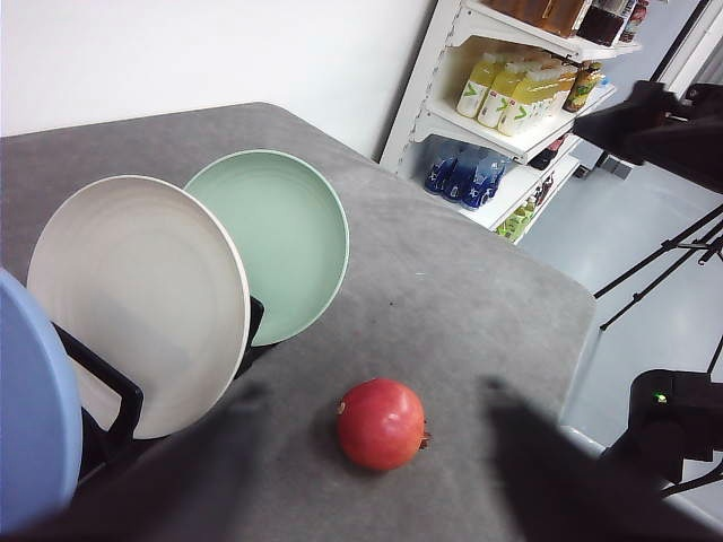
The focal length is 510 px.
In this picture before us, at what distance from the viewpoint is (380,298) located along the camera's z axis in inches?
27.48

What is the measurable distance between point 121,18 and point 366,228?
1.561ft

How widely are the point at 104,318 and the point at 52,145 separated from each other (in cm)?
42.4

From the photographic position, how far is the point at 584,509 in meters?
0.079

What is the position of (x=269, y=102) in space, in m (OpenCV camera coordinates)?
(-0.247, -0.389, 1.192)

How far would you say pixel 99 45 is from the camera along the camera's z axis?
0.755 m

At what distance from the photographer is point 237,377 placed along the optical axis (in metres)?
0.510

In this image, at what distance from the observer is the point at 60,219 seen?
42.7cm

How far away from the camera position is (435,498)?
0.478 m

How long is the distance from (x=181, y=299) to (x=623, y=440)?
0.465 m

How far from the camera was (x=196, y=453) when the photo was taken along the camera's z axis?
0.089 meters

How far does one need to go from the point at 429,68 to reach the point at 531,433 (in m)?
1.697

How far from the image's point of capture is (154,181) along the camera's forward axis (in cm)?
39.7

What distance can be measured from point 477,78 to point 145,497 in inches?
69.13

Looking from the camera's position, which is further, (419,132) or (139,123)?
(419,132)

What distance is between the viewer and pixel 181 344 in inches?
16.69

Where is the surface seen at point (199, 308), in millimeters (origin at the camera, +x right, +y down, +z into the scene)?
(-144, 31, 418)

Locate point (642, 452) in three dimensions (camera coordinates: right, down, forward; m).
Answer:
(0.268, 0.184, 0.520)

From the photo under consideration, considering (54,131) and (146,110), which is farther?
(146,110)

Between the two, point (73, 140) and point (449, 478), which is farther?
point (73, 140)

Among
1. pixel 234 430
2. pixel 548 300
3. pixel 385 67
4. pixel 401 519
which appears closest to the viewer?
pixel 234 430

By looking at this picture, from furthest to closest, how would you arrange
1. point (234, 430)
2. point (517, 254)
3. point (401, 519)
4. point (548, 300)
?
point (517, 254), point (548, 300), point (401, 519), point (234, 430)

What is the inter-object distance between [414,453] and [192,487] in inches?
16.13
